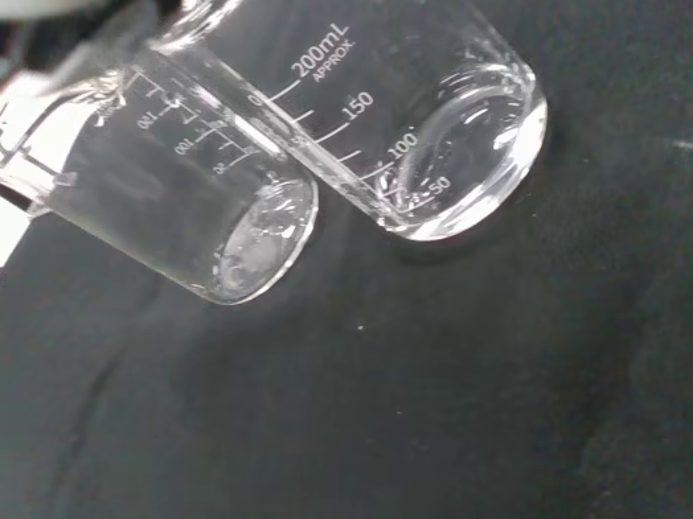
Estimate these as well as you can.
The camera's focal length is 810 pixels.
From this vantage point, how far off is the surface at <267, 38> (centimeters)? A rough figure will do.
Around 18 centimeters.
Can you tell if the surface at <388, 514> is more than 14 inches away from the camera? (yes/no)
No.
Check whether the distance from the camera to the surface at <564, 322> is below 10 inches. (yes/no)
Yes.
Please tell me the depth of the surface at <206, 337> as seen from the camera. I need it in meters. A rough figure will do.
Around 0.30 meters.
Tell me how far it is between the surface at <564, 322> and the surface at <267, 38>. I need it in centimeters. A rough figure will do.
Around 9 centimeters.
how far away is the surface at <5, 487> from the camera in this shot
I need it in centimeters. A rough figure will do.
Around 36 centimeters.
